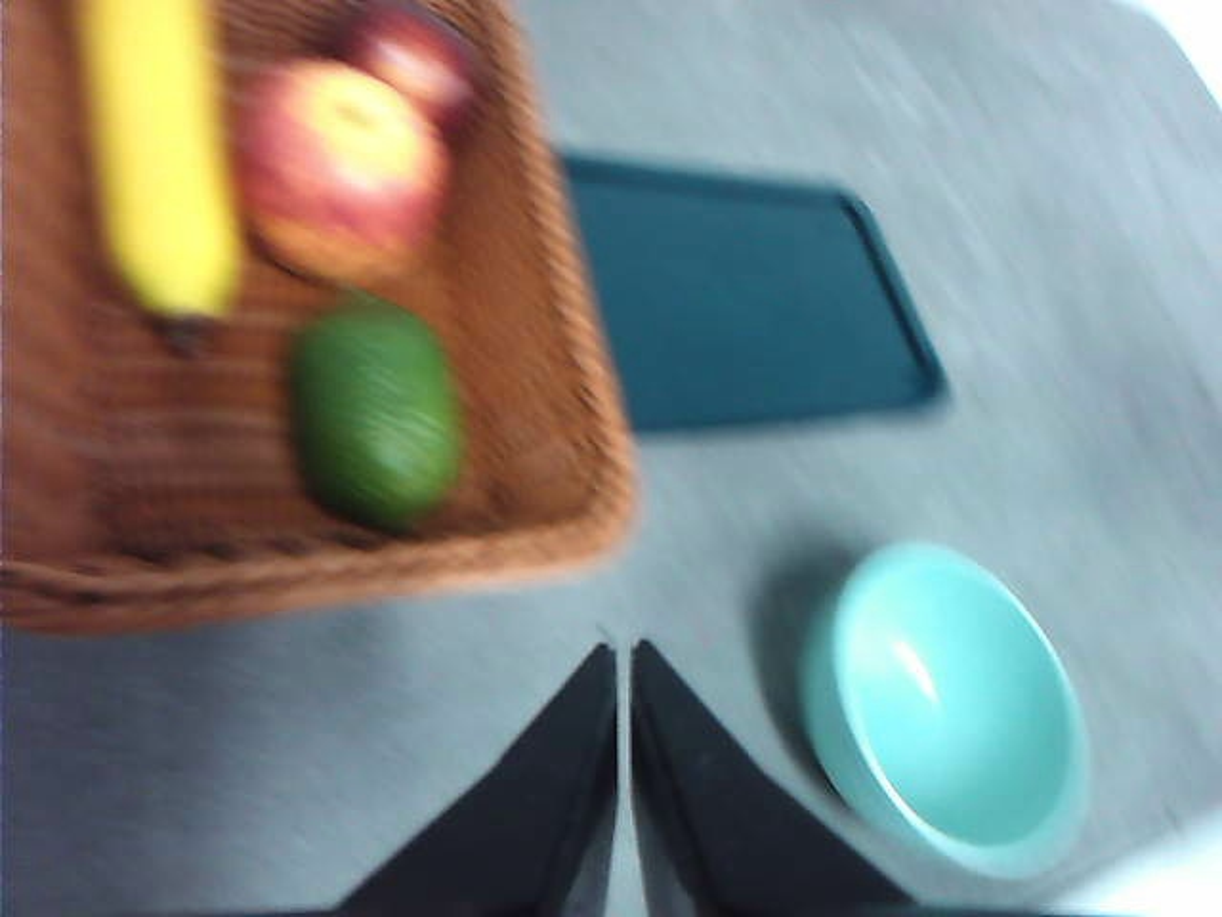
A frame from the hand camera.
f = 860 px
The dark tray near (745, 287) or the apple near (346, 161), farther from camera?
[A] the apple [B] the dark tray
[B]
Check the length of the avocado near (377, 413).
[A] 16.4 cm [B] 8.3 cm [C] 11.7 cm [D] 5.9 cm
[B]
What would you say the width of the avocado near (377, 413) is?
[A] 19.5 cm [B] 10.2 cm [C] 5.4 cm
[C]
